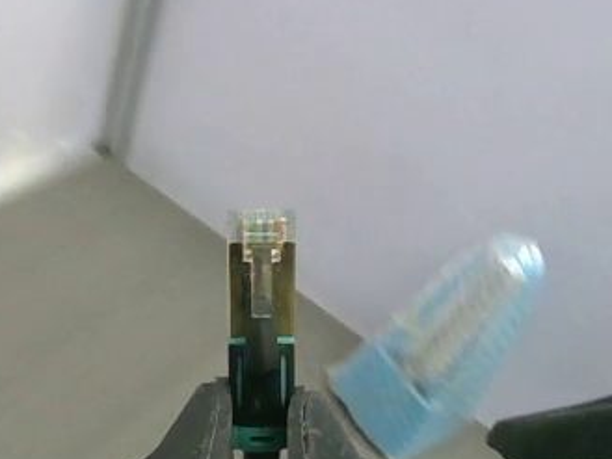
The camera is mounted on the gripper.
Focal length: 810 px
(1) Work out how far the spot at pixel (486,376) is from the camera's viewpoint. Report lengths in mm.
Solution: 681mm
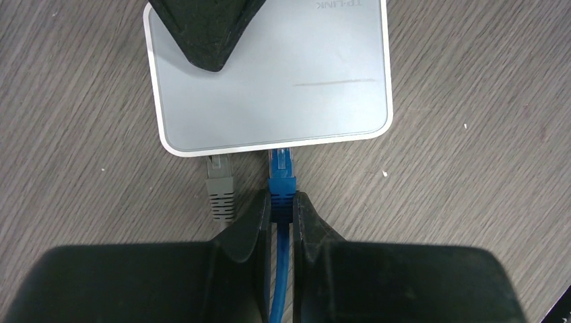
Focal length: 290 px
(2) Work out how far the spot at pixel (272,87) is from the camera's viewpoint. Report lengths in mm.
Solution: 124mm
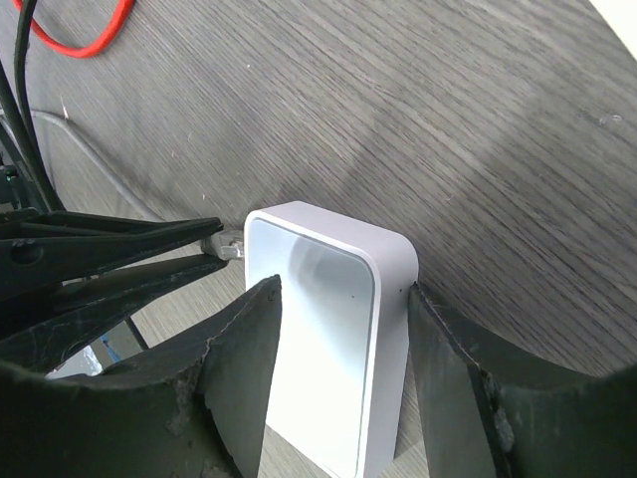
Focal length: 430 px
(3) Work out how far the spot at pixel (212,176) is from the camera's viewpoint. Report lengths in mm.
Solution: 225mm
